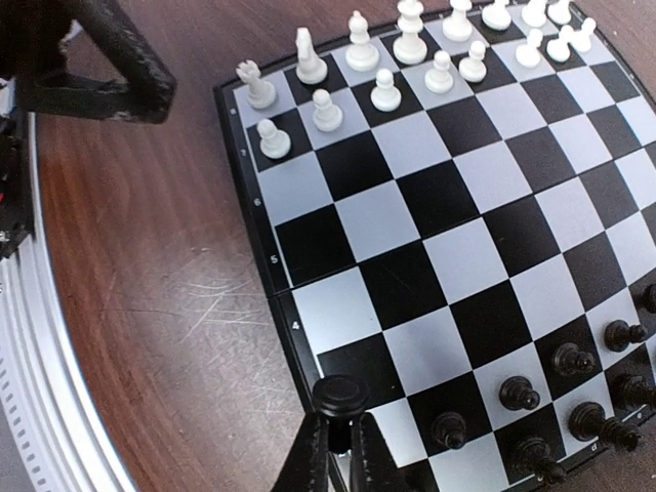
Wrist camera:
Along the tool axis, the board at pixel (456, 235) sits beyond the tool tip by 8.0 cm.
From the end effector fingertips to the black chessman at pixel (518, 395) it is 8.2 cm.
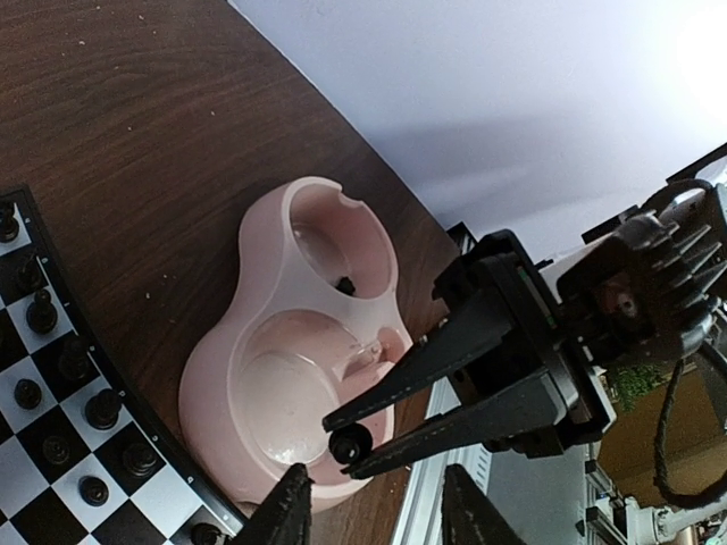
Along the tool axis, the black chessman at pixel (102, 411) sits beyond the tool tip by 5.2 cm.
From the end effector fingertips to the smooth pink two-bowl dish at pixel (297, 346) it is 20.5 cm.
